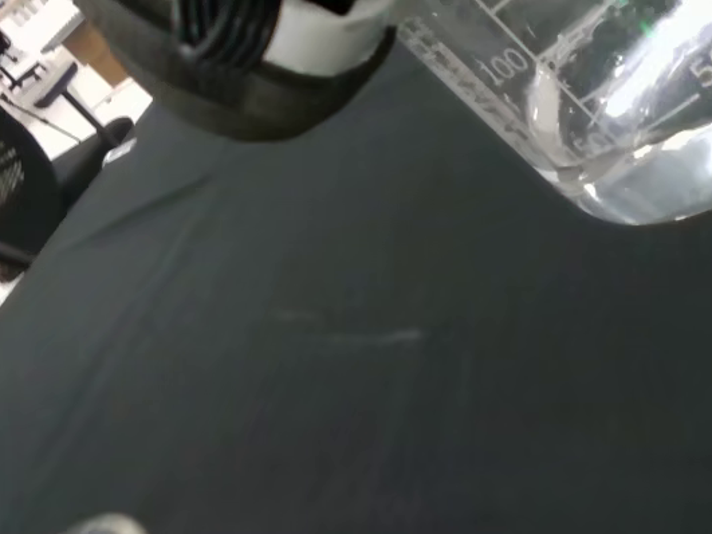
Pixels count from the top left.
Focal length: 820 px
As for the surface at x=378, y=239 and the surface at x=649, y=341, the farther away is the surface at x=378, y=239.
In camera coordinates, the surface at x=393, y=442 has a depth of 32cm.
From the lens, the surface at x=604, y=230 is about 33cm away.
Relative to the camera, the surface at x=683, y=247 sits at a depth of 29cm.
Of the surface at x=528, y=336 and the surface at x=71, y=231, the one nearer the lens is the surface at x=528, y=336.
